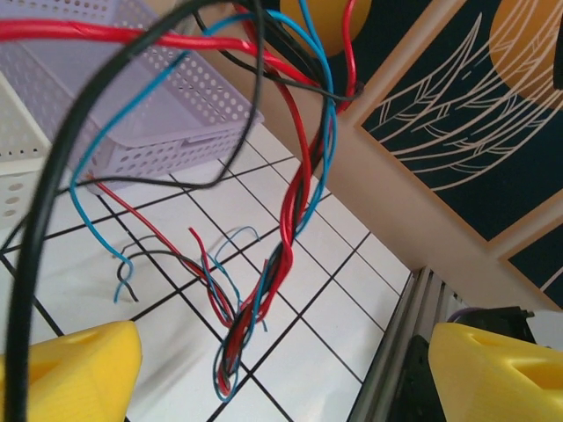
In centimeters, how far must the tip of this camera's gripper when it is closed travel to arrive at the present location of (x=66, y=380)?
5.1

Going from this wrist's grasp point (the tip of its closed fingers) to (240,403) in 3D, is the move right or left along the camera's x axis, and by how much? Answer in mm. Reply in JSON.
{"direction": "left", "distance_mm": 34}

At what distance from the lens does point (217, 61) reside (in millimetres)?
753

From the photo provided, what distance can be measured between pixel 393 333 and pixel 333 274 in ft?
0.365

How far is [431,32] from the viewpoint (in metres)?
0.559

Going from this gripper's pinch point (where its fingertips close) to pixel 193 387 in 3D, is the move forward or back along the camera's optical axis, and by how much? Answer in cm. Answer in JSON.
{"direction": "forward", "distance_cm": 18.1}

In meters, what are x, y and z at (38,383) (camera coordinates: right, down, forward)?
(-0.044, 0.031, 0.062)

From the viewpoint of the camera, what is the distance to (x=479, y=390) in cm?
7.3

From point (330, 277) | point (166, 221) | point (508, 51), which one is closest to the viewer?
point (166, 221)

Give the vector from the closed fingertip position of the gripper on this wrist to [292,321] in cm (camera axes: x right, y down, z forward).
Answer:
(1.2, 8.4, 28.7)

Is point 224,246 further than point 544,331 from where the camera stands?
Yes

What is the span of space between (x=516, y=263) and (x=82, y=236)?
0.655m

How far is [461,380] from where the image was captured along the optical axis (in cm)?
8.0

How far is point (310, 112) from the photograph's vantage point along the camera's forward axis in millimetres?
693

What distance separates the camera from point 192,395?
27.0 cm

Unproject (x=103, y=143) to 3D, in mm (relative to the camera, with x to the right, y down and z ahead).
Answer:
(-156, -61, 305)

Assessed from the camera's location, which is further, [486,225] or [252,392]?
[486,225]

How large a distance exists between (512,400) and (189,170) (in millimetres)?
435

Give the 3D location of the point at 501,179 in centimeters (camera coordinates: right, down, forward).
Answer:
(36.7, -5.5, 57.0)

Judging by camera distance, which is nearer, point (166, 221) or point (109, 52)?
point (166, 221)

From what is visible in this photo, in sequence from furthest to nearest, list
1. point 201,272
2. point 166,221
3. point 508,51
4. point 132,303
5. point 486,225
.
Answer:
1. point 486,225
2. point 508,51
3. point 166,221
4. point 201,272
5. point 132,303

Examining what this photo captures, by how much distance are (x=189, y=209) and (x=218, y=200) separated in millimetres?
50

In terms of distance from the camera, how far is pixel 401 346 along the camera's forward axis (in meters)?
0.454

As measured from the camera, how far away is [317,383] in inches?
13.49

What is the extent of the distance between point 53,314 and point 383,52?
1.990ft

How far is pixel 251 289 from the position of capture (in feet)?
1.240

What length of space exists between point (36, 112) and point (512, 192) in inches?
26.24
